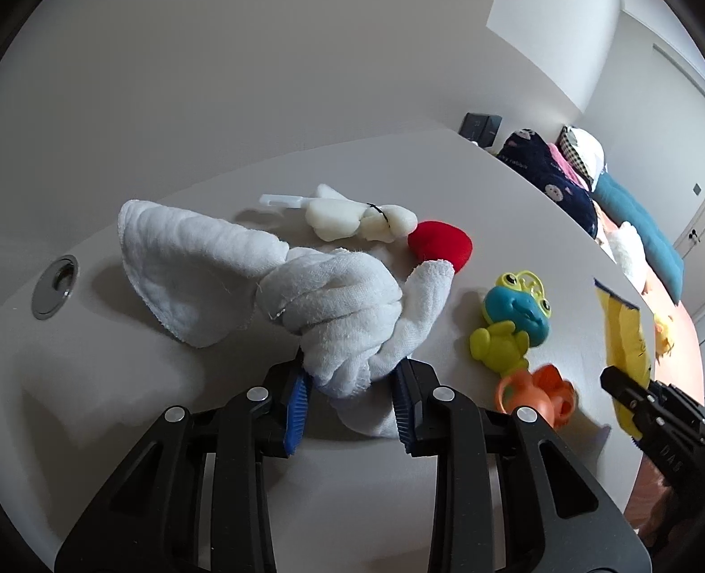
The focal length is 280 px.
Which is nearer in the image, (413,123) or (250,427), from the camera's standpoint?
(250,427)

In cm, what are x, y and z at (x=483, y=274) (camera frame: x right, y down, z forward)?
(10.7, -0.9, 20.7)

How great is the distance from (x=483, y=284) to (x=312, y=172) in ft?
0.610

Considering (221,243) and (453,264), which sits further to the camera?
(453,264)

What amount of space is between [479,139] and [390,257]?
49.4 centimetres

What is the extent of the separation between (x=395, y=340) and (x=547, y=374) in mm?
119

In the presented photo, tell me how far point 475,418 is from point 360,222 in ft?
0.490

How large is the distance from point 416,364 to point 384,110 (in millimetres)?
329

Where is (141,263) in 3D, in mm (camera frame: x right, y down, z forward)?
(-94, -9, 96)

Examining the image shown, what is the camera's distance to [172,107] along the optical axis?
14.7 cm

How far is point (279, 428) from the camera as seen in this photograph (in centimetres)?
6.9

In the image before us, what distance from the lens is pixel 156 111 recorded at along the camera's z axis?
14.0cm

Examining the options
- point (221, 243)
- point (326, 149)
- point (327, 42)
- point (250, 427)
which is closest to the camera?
point (250, 427)

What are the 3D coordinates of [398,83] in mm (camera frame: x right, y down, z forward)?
(58, -254, 275)

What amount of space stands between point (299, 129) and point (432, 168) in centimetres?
16.2

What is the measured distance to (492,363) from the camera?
0.502 feet

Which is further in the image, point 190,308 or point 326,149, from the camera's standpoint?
point 326,149

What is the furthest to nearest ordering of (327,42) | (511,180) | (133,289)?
1. (511,180)
2. (327,42)
3. (133,289)

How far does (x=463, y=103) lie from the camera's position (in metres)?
0.383

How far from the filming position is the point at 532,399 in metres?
0.118

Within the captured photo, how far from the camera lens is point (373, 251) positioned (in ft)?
0.655

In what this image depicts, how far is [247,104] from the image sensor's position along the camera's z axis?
0.193 metres

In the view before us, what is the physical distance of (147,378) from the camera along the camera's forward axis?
0.116 meters
